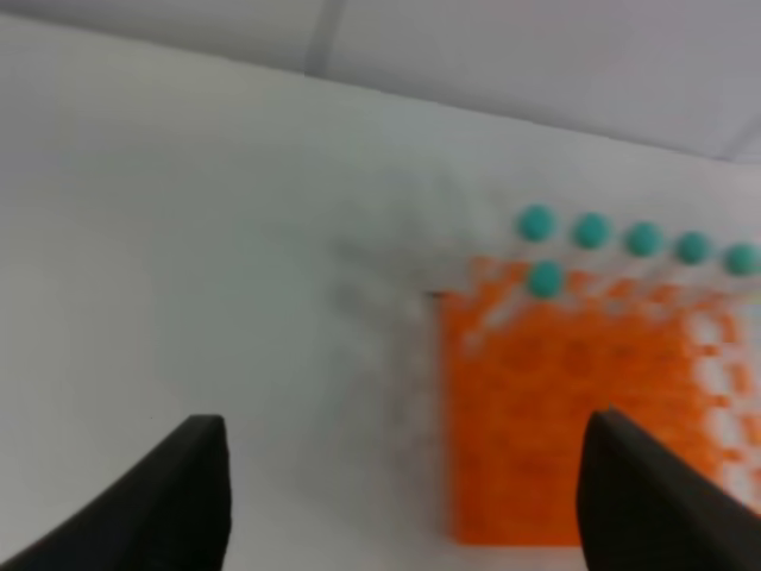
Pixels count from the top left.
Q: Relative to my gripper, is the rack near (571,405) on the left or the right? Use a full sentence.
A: The lateral correction needed for the rack near (571,405) is to the right.
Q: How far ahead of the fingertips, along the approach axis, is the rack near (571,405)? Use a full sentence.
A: The axial distance from the jaws to the rack near (571,405) is 29.9 cm.
